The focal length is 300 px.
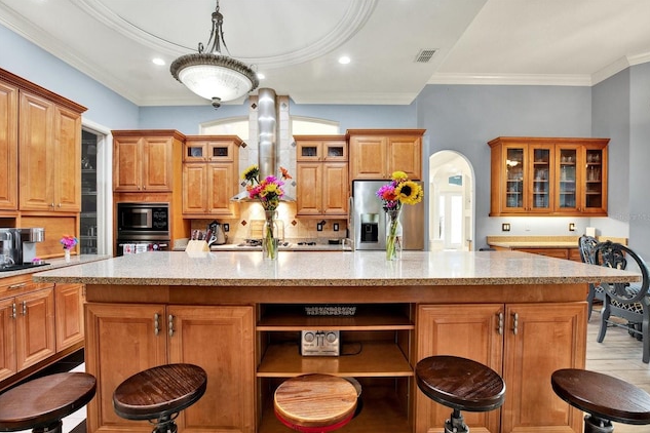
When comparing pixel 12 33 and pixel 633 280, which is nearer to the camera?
pixel 633 280

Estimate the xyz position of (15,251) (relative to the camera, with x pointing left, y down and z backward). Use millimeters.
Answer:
(2550, 292, -2476)

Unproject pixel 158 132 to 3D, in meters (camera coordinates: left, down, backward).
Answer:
(2.26, -1.14, -4.07)

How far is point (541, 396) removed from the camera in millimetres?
1613

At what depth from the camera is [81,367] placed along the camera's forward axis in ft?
8.70

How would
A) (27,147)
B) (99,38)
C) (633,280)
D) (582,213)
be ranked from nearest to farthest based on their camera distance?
1. (633,280)
2. (27,147)
3. (99,38)
4. (582,213)

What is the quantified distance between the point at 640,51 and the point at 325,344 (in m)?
5.91

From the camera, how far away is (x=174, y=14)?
295cm

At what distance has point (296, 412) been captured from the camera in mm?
1050

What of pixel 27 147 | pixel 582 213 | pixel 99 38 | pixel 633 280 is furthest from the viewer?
pixel 582 213

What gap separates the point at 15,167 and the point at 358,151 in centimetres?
355

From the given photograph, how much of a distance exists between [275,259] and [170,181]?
2736 mm

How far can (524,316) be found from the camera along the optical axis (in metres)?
1.60

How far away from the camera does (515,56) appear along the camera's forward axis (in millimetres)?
4343

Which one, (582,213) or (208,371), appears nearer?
(208,371)

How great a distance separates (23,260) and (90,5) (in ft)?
7.63

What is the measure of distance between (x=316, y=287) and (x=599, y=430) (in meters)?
1.33

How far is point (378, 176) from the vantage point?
420 cm

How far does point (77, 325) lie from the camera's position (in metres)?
2.86

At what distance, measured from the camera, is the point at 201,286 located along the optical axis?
62.2 inches

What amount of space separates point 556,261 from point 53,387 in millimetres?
2802

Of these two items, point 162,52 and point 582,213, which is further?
point 582,213

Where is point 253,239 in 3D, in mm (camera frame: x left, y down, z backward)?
(1120, 359, -4669)
